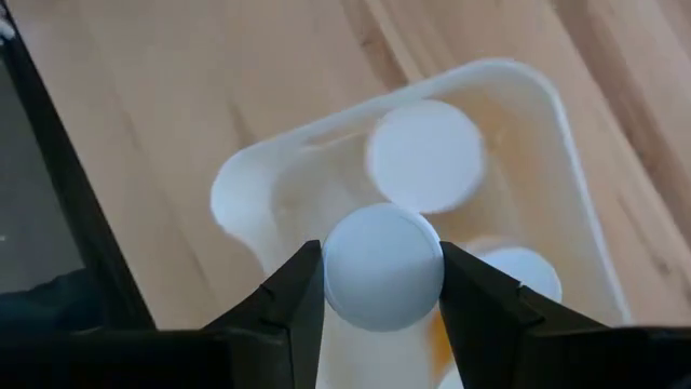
<question>Check which of the white-capped bottle at [382, 266] and the spot at pixel [19, 64] is farther from the camera. Answer in JSON.</question>
<answer>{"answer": "spot at pixel [19, 64]"}</answer>
<question>Which of the spot at pixel [490, 332] and the spot at pixel [134, 305] is at the greater distance from the camera? Answer in JSON.</question>
<answer>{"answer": "spot at pixel [134, 305]"}</answer>
<question>Which is farther out, the spot at pixel [37, 53] or the spot at pixel [570, 258]? Answer in JSON.</question>
<answer>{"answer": "spot at pixel [37, 53]"}</answer>
<question>In this picture, how far from the camera is the spot at pixel [112, 281] in metres? Answer in JSON.</question>
<answer>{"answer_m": 0.246}</answer>
<question>what's the real distance the white-capped bottle at [382, 266] to the spot at pixel [421, 296]
Report lengths in metres. Answer in JSON.</question>
<answer>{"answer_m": 0.013}</answer>
<question>Depth estimate for the spot at pixel [421, 296], please. Report lengths in metres. Answer in JSON.</question>
<answer>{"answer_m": 0.092}</answer>
